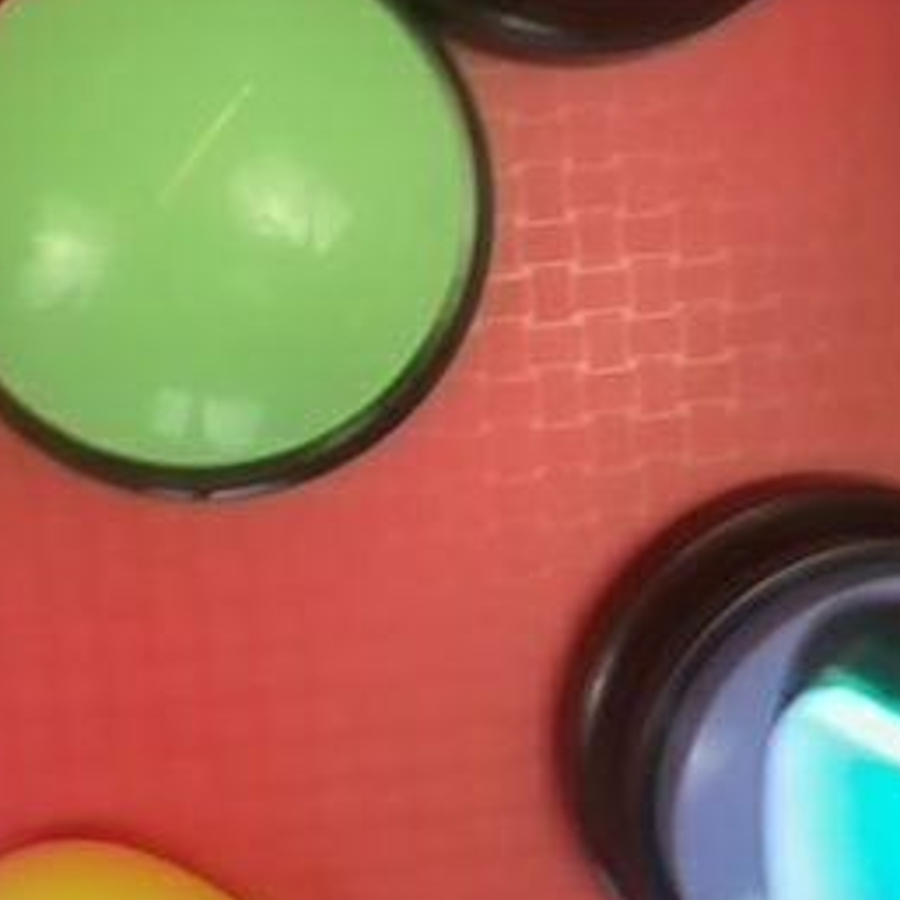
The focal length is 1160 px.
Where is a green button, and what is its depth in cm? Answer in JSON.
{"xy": [201, 176], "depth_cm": 14.5}
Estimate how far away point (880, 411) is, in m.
0.189
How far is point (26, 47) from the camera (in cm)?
14.4
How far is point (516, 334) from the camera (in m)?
0.183
